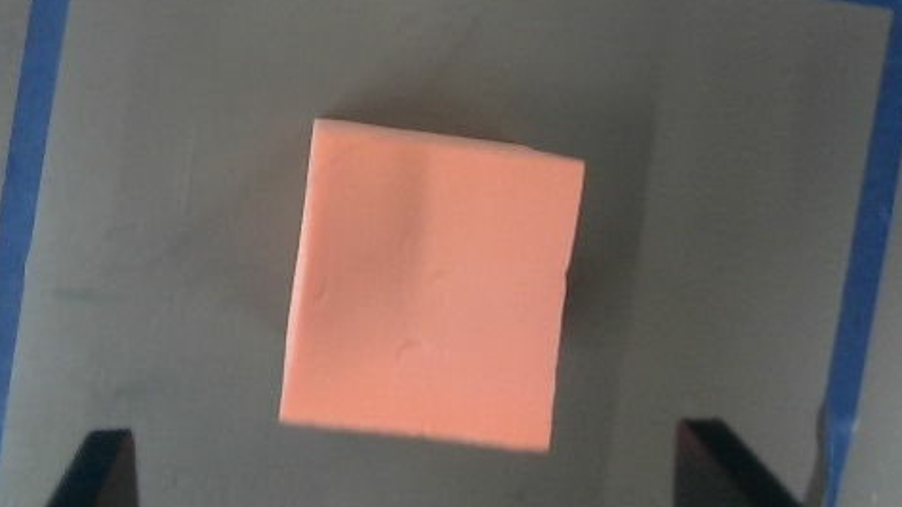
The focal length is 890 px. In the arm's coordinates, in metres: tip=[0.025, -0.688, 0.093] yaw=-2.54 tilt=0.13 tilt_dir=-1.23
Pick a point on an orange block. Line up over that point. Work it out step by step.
Orange block: at (430, 286)
Spot straight below the gripper: (387, 403)
Error right in the picture ≈ 0.009 m
Error up in the picture ≈ 0.025 m
Picture right, in the arm's axes = (cos(yaw), sin(yaw)) = (cos(-2.54), sin(-2.54)) = (-0.824, -0.566)
Picture up, in the arm's axes = (-sin(yaw), cos(yaw)) = (0.566, -0.824)
Move = error right × picture right + error up × picture up = 0.009 × (-0.824, -0.566) + 0.025 × (0.566, -0.824) = (0.007, -0.026) m
Target = tip + move = (0.025, -0.688) + (0.007, -0.026) = (0.032, -0.714) m
Length of the move = √(0.007² + (-0.026)²) = 0.027 m
Already lined up (within 0.02 m)? 0.027 ≥ 0.02, so no
